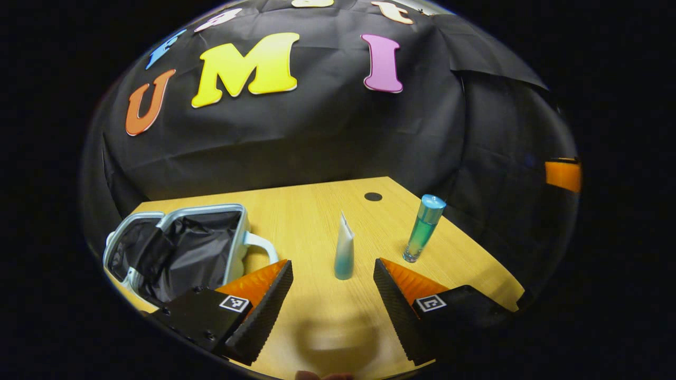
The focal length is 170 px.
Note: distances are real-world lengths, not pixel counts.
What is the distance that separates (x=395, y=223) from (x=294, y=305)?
27.9 cm

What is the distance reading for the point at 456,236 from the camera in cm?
29.4

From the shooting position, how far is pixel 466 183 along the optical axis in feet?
1.767

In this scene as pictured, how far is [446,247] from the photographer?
270 mm

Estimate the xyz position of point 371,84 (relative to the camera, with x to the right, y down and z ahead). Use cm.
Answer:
(10.8, -38.1, 41.7)

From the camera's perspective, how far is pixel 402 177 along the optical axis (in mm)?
615

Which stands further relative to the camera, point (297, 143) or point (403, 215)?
point (297, 143)

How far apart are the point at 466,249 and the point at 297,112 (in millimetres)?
577

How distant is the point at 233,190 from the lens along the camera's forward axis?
1.630ft

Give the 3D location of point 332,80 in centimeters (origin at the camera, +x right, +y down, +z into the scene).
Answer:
(-1.4, -37.3, 39.2)

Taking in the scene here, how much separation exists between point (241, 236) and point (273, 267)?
5.92 inches

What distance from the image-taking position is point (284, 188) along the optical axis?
52.2 cm

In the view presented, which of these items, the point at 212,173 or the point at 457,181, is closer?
the point at 212,173

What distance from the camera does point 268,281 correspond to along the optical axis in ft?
0.316

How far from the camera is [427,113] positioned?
1.635 ft

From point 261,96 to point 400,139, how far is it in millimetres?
482

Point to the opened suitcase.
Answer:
(179, 248)

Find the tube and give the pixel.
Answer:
[344,248]

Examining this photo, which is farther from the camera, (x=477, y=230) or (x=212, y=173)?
(x=477, y=230)
